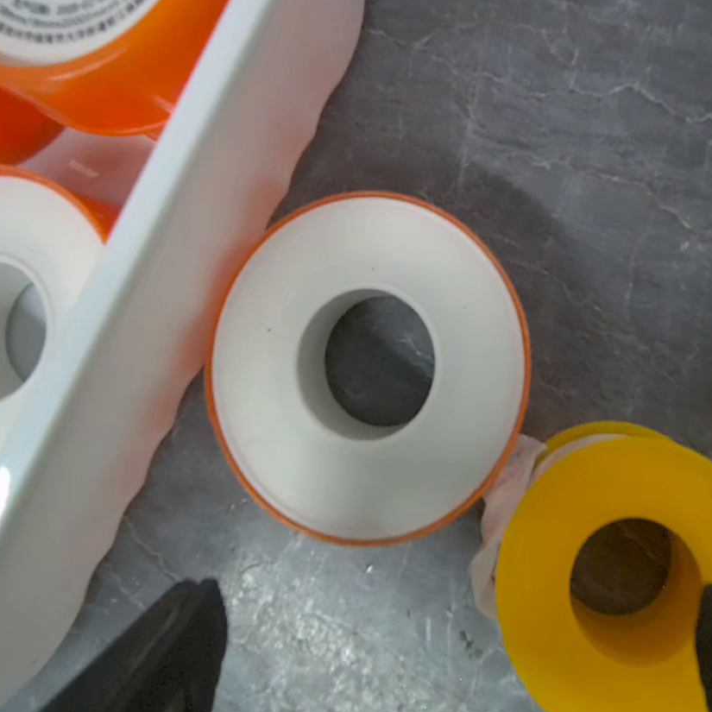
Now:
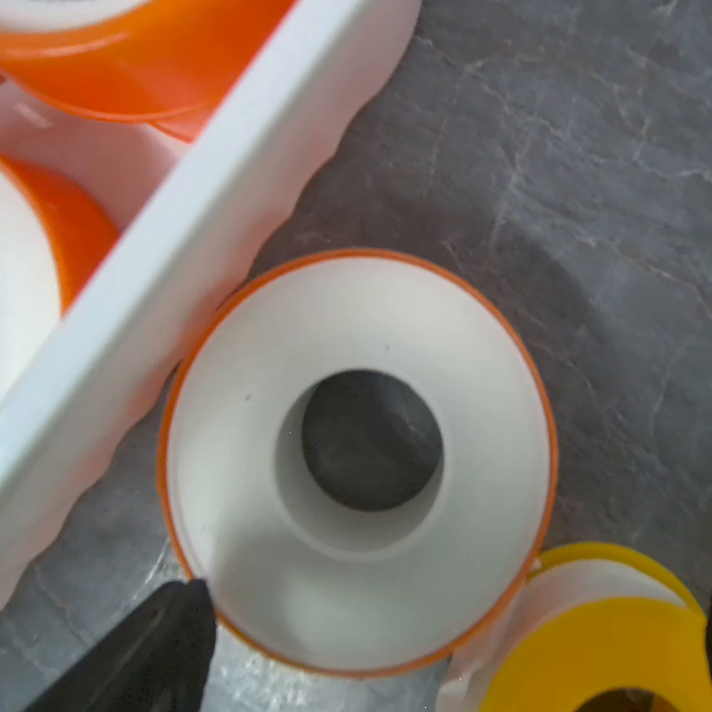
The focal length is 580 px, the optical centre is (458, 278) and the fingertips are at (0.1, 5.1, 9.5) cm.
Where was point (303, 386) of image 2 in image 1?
[311, 313]
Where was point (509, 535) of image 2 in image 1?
[499, 402]
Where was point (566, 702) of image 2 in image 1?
[576, 539]
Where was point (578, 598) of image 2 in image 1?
[572, 449]
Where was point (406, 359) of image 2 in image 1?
[389, 274]
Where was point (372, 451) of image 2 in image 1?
[389, 379]
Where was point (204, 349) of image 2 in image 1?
[229, 300]
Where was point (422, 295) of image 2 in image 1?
[395, 220]
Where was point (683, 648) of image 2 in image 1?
[666, 473]
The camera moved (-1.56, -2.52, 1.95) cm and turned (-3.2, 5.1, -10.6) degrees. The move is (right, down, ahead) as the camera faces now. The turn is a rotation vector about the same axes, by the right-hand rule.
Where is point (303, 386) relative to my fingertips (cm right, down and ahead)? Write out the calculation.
Match in image 1: (311, 313)
Lens distortion: small
With the camera's turn undone = (311, 313) rotated by (3.2, -5.1, 10.6) degrees = (254, 248)
Parallax in y = 248 - 386 = -138 px
Pixels from centre = 248 - 278 = -30 px
Depth = (focal length * move down - pixels from centre * move ahead) / parallax = (580 * (-2.52) - (-30) * 1.95) / (-138) = (-1461.6 - (-58.5)) / (-138) = -1403.1 / (-138) = 10.2 cm
Right of the camera ≈ -2.7 cm
Down from the camera ≈ 1.7 cm
From the fingertips = (right, down, depth) - fingertips = (-2.7, 1.7, 10.2) - (0.1, 5.1, 9.5) = (-2.8, -3.4, 0.7) cm
If I closed now, would that point be between the fingertips? no
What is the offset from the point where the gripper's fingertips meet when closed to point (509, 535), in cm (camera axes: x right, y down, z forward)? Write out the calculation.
Match in image 1: (499, 402)
Lens distortion: small
With the camera's turn undone = (499, 402) rotated by (3.2, -5.1, 10.6) degrees = (427, 369)
Parallax in y = 369 - 535 = -166 px
Pixels from centre = 369 - 278 = 91 px
Depth = (focal length * move down - pixels from centre * move ahead) / parallax = (580 * (-2.52) - 91 * 1.95) / (-166) = (-1461.6 - 177.45) / (-166) = -1639.05 / (-166) = 9.9 cm
Right of the camera ≈ 0.9 cm
Down from the camera ≈ 4.1 cm
From the fingertips = (right, down, depth) - fingertips = (0.9, 4.1, 9.9) - (0.1, 5.1, 9.5) = (0.8, -1.0, 0.4) cm
If I closed now, would that point be between the fingertips? maybe
